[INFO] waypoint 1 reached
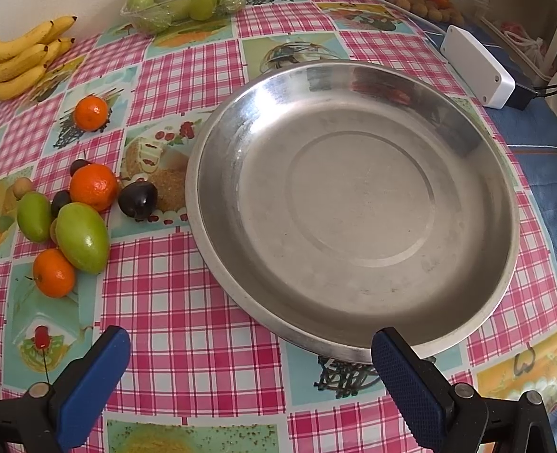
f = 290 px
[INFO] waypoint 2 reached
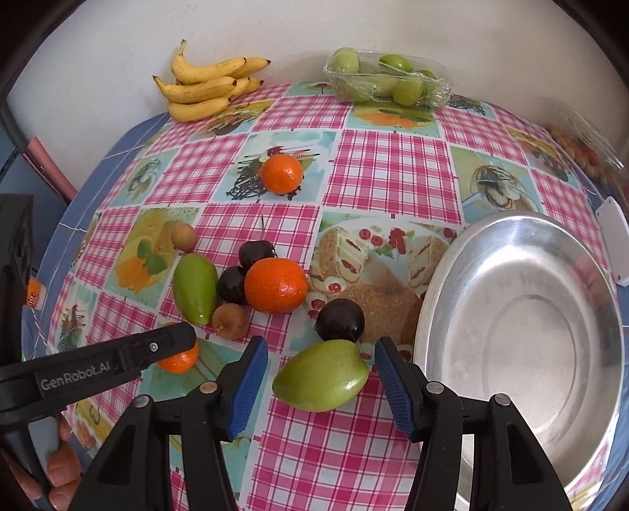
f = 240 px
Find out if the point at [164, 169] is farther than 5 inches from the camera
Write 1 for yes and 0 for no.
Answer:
1
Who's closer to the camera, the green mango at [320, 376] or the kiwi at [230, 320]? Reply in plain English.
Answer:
Weighing the green mango at [320, 376] against the kiwi at [230, 320] for camera distance, the nearer is the green mango.
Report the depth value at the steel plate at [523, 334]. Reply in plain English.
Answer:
Relative to the camera, the steel plate at [523, 334] sits at a depth of 5.2 inches.
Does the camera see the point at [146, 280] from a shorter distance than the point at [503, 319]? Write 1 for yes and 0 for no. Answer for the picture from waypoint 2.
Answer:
0
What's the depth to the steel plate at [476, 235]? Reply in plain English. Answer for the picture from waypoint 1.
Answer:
The image puts the steel plate at [476, 235] at a depth of 7.1 inches.
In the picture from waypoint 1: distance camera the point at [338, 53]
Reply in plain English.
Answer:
The image puts the point at [338, 53] at a depth of 11.2 inches.
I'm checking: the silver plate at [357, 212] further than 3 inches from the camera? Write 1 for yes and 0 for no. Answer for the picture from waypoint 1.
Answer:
1
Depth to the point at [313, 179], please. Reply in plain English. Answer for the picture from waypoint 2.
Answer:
The point at [313, 179] lies at roughly 8.6 inches from the camera.
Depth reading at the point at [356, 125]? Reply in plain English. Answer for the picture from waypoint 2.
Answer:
The distance from the camera to the point at [356, 125] comes out to 9.8 inches.
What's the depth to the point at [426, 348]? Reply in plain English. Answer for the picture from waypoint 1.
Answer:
Looking through the camera, the point at [426, 348] is about 5.0 inches away.
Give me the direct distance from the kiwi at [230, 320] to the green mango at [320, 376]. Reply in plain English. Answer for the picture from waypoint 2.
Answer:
The Euclidean distance from the kiwi at [230, 320] to the green mango at [320, 376] measures 2.9 inches.
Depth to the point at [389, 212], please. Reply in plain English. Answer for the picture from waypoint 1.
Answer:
The point at [389, 212] is at a depth of 7.8 inches.
